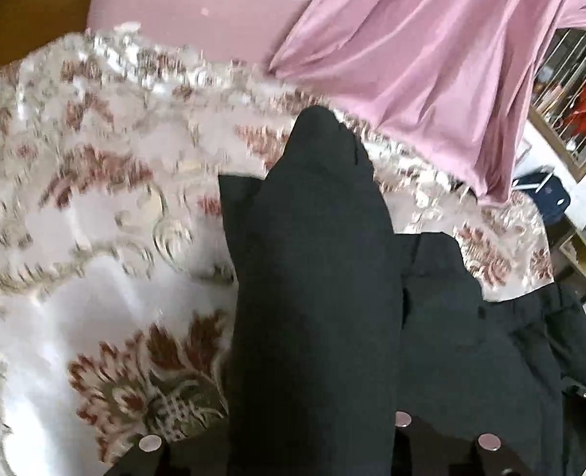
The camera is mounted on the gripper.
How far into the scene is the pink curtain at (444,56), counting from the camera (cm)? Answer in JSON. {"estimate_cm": 87}
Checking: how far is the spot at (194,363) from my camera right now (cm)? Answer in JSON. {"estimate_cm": 17}
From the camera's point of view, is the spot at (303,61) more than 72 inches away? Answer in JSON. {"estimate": false}
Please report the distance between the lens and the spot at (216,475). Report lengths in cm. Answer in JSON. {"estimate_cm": 5}
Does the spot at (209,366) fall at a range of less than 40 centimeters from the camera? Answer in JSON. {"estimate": true}
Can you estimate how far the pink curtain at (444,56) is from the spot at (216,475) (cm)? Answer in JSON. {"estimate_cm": 125}
